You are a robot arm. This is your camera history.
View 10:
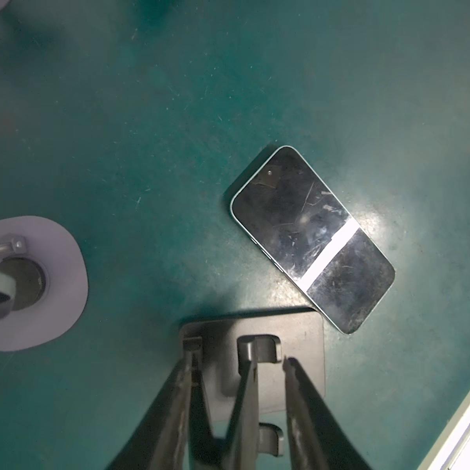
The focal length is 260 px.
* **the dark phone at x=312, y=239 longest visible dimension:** 15 cm
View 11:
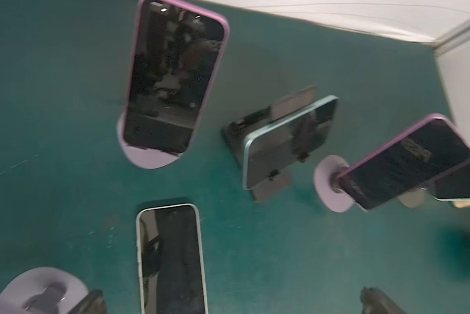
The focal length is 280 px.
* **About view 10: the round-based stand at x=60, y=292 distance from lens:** 18 cm
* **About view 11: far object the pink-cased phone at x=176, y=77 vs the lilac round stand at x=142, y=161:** The lilac round stand
